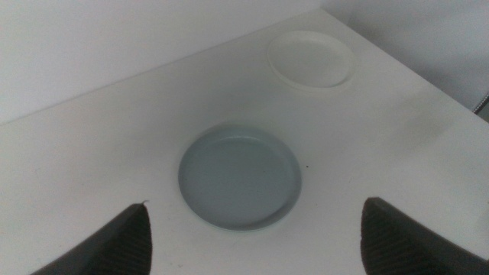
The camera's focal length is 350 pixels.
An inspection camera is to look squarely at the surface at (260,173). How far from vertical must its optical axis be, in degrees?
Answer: 2°.
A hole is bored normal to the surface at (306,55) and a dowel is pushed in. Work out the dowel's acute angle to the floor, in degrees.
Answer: 88°.
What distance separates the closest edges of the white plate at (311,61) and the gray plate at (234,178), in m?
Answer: 0.138 m.
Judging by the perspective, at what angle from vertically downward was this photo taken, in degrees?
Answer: 39°.
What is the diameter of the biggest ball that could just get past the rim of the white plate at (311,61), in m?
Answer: 0.164 m.
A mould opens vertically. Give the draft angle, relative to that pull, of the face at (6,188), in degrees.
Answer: 90°.
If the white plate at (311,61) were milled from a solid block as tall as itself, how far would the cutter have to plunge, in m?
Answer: 0.014 m.
